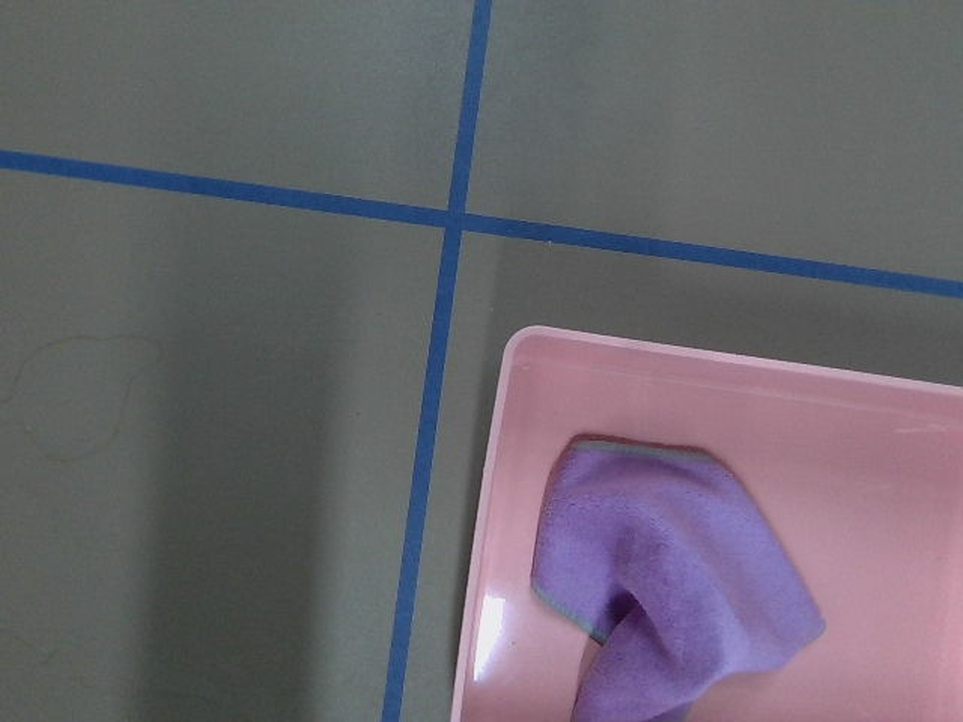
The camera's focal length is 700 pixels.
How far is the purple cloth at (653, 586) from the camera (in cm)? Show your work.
True size ≈ 14.1 cm
Edges: (576, 441), (707, 686)
Size in the image = √((707 - 576)² + (686 - 441)²) = 278 px
Depth = focal length × true size / size in the image = 700 × 14.1 / 278 = 35.5 cm
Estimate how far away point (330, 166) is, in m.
0.40
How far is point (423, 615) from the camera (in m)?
0.40
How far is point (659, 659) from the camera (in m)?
0.36
